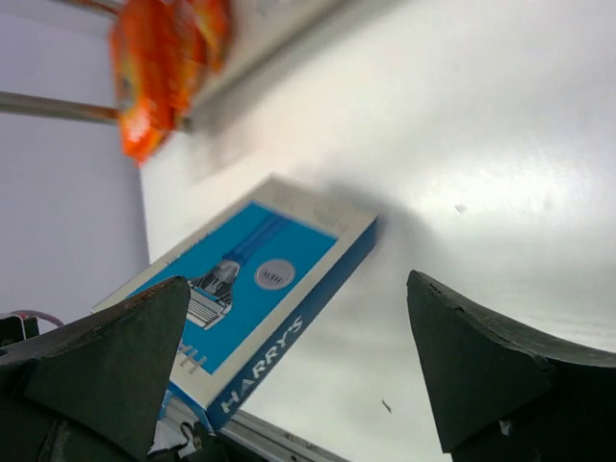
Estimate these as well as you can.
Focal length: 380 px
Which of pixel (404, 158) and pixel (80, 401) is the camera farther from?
pixel (404, 158)
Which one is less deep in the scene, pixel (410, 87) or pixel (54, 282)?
pixel (410, 87)
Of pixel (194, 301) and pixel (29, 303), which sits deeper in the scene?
pixel (29, 303)
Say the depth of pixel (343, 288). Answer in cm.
37.3 cm
